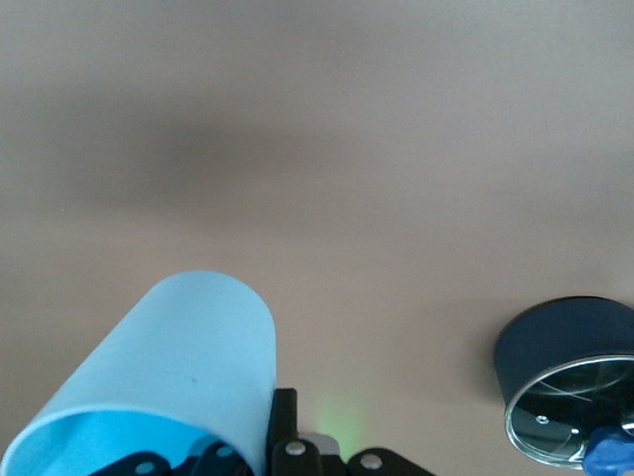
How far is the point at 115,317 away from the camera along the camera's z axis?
0.558 metres

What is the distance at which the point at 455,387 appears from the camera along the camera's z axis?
1.852 ft

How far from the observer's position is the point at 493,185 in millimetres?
412

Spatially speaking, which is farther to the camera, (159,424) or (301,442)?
(159,424)

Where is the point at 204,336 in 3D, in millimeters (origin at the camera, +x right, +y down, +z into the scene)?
(-35, 31, 139)

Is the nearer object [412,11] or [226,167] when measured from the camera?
[412,11]

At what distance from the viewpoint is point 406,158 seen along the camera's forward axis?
40.7 cm

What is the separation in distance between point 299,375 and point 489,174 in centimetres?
34.0

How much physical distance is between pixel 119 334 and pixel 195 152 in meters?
0.309

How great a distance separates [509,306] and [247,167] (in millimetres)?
308

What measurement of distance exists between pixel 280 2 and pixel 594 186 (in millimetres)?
307

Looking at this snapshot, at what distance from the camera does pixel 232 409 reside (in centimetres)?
12.0

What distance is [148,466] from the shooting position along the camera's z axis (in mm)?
106

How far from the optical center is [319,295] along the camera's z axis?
1.653ft

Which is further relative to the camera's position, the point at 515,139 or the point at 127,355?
the point at 515,139

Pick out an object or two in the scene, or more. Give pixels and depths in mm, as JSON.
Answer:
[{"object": "tilted cup", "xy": [181, 359], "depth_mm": 126}, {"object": "pot", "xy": [581, 366], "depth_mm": 433}]

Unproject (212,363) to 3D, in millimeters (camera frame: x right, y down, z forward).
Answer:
(-30, 36, 130)

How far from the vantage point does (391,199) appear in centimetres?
43.0
